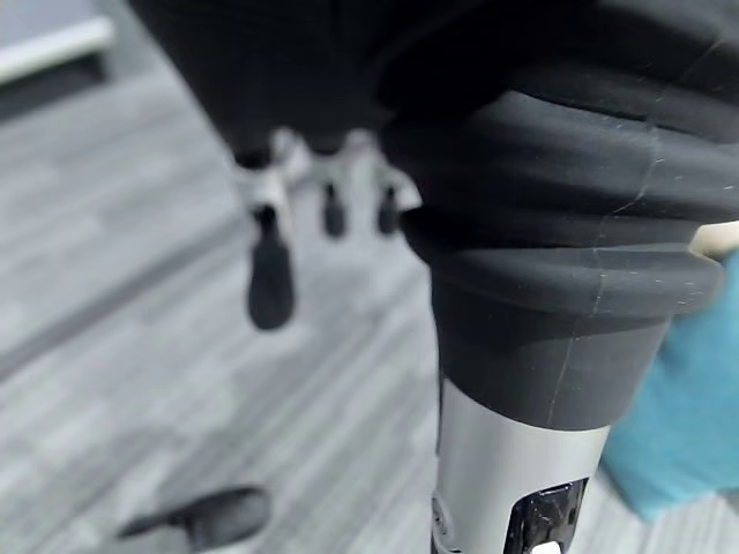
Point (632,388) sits 10 cm from the camera.
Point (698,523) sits 70 cm from the camera.
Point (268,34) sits 7 cm from the camera.
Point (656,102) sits 6 cm from the camera.
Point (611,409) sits 9 cm from the camera.
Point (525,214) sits 7 cm from the camera.
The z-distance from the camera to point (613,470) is 67 cm.
